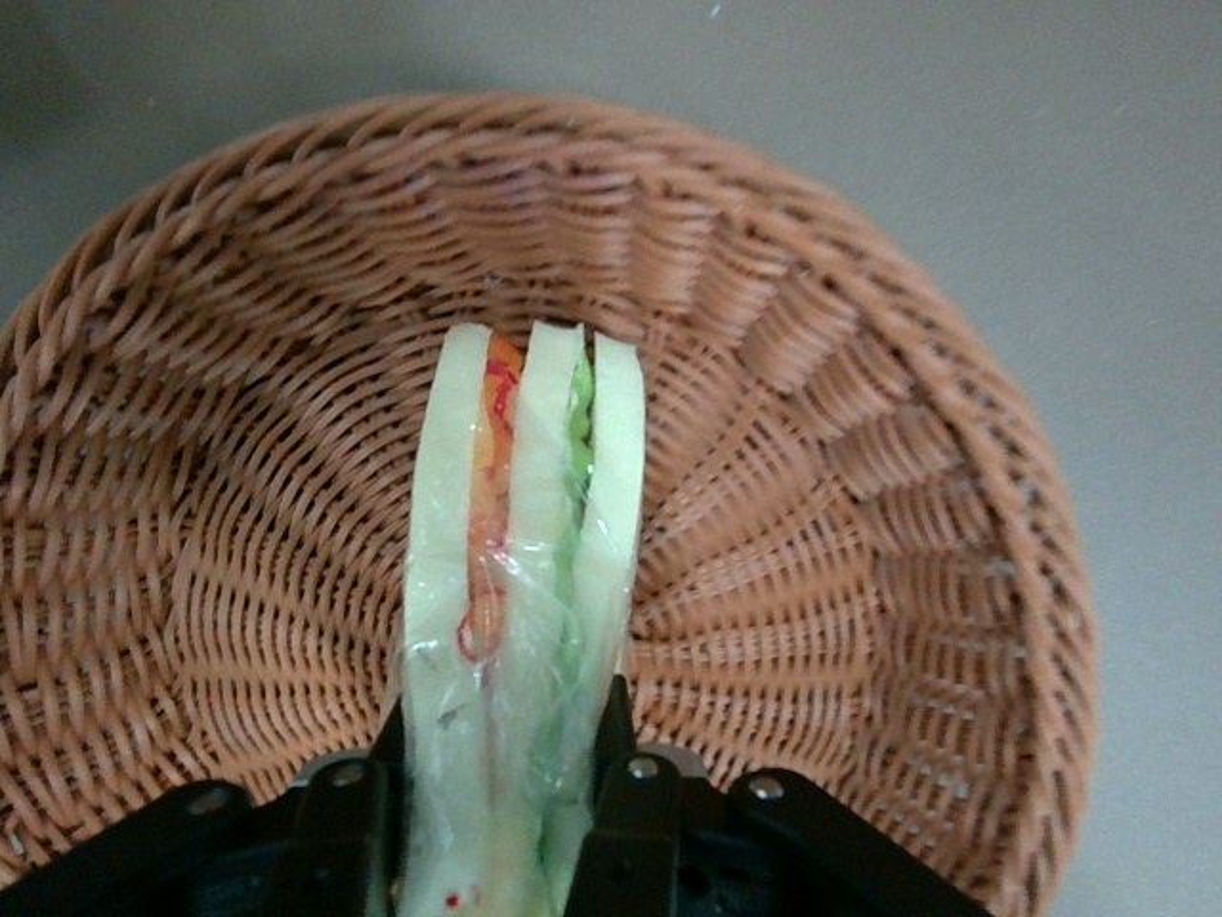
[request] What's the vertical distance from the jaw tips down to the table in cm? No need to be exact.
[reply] The drop is 7 centimeters.
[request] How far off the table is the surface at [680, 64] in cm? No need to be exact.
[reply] It's 0 centimeters up.
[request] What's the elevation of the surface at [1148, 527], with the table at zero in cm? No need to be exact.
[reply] It's 0 centimeters up.
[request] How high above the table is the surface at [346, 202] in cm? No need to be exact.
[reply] It's 5 centimeters up.
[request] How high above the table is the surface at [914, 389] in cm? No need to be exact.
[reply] It's 5 centimeters up.
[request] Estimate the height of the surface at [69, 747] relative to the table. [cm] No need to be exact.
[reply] Its height is 4 centimeters.
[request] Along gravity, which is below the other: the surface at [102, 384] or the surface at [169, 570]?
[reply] It's the surface at [169, 570].
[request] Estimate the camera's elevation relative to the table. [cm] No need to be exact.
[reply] It's 22 centimeters up.
